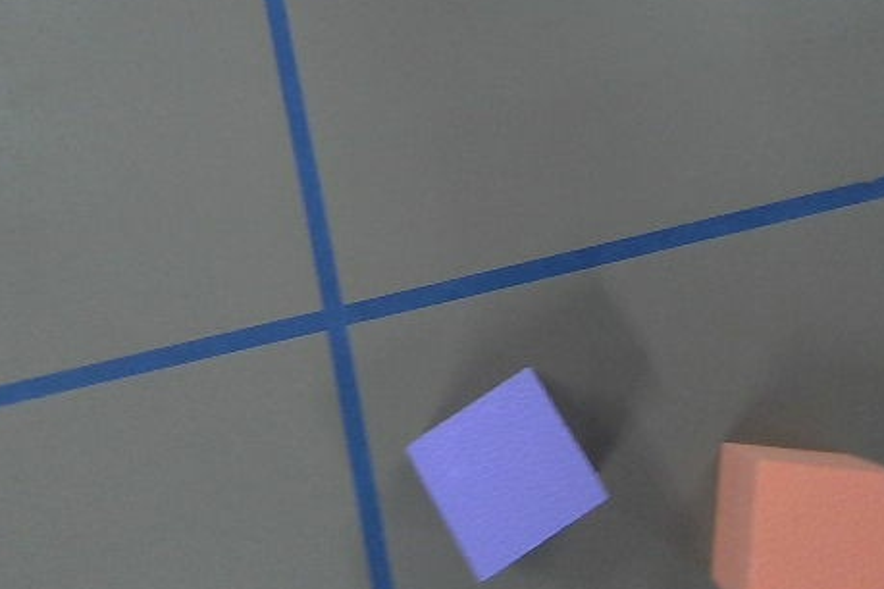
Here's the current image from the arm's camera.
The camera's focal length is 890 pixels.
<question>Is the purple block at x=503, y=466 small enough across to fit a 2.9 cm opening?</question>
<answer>no</answer>
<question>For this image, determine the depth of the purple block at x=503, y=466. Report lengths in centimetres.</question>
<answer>36.1</answer>
